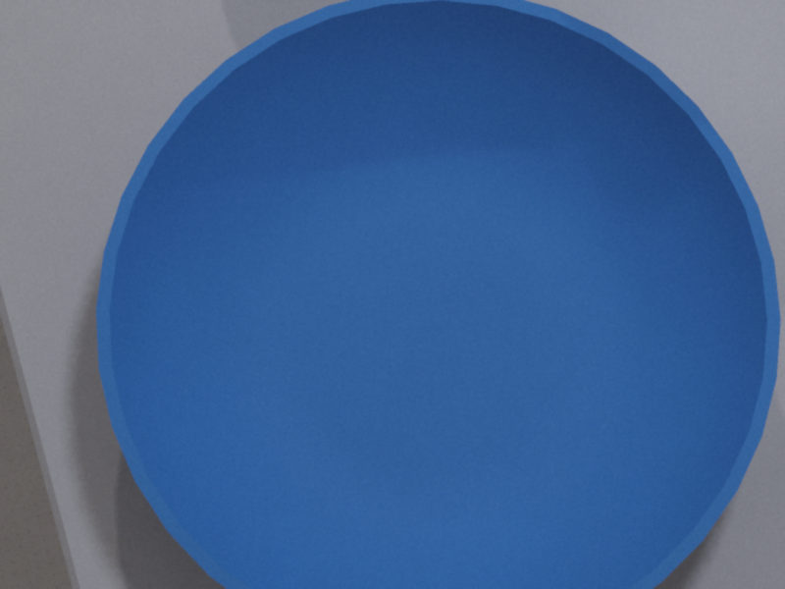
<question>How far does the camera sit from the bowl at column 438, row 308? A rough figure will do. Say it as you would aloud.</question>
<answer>Forty-nine centimetres.</answer>
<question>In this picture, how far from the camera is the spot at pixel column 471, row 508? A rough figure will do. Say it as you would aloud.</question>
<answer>Forty-eight centimetres.</answer>
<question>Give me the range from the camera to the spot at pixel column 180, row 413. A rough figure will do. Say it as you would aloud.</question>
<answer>Forty-seven centimetres.</answer>
